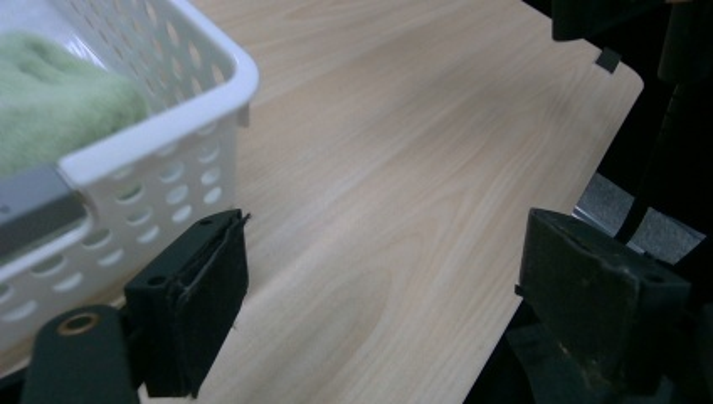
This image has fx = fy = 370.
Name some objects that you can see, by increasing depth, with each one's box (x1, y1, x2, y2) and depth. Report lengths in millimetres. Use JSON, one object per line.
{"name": "white plastic basket", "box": [0, 0, 259, 355], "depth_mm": 121}
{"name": "green towel", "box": [0, 32, 148, 178], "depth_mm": 134}

